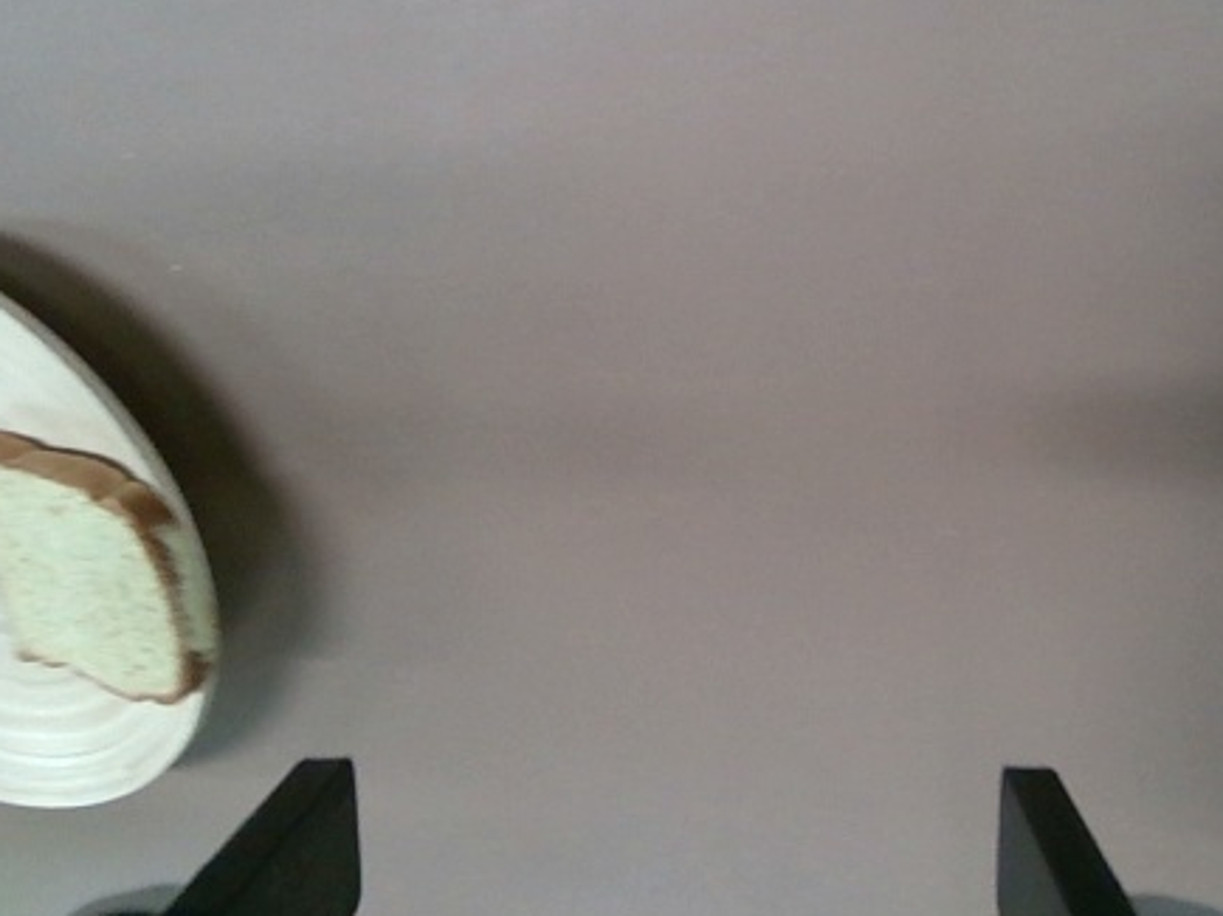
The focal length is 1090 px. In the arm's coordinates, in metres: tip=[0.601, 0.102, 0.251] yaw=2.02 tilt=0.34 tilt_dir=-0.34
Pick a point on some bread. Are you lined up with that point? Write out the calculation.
Bread: at (97, 570)
Going straight down, the gripper lands at: (891, 323)
Error right in the image ≈ -0.328 m
Error up in the image ≈ -0.113 m
Image right, in the arm's axes = (cos(yaw), sin(yaw)) = (cos(2.02), sin(2.02)) = (-0.434, 0.901)
Image up, in the arm's axes = (-sin(yaw), cos(yaw)) = (-0.901, -0.434)
Move = error right × image right + error up × image up = -0.328 × (-0.434, 0.901) + (-0.113) × (-0.901, -0.434) = (0.244, -0.246) m
New position = tip + move = (0.601, 0.102) + (0.244, -0.246) = (0.845, -0.144) m
Length of the move = √(0.244² + (-0.246)²) = 0.346 m
Lined up (within 0.02 m)? 0.346 ≥ 0.02, so no
